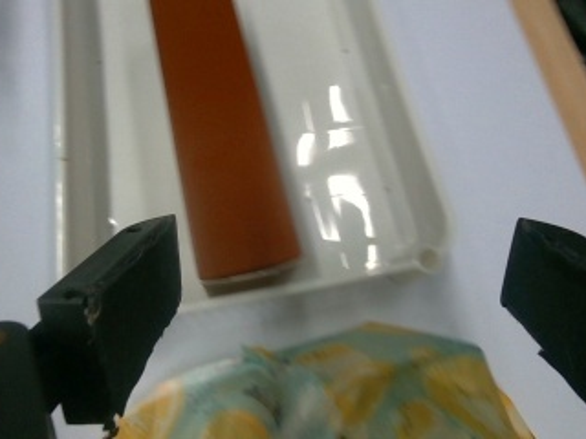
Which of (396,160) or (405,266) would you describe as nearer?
(405,266)

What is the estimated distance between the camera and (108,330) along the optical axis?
6.6 centimetres

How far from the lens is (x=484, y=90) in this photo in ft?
1.032

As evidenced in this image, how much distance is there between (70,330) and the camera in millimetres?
62

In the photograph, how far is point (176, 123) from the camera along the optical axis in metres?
0.197

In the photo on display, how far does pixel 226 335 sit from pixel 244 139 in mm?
109

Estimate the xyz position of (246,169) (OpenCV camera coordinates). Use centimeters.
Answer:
(-2.2, -2.4, 19.4)

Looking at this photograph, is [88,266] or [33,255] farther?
[33,255]

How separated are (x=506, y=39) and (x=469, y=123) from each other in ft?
0.336

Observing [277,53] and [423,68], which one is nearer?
[277,53]

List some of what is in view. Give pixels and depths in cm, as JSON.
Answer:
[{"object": "box", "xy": [222, 128], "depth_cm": 19.9}]

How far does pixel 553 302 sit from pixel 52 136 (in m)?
0.268

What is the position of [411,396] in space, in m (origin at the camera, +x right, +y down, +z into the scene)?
(0.058, 0.086, 0.192)

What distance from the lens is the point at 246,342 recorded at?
8.85 inches

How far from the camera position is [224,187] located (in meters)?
0.189

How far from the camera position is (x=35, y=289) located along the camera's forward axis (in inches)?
8.49

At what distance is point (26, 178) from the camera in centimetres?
23.4

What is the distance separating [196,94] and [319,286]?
0.116m
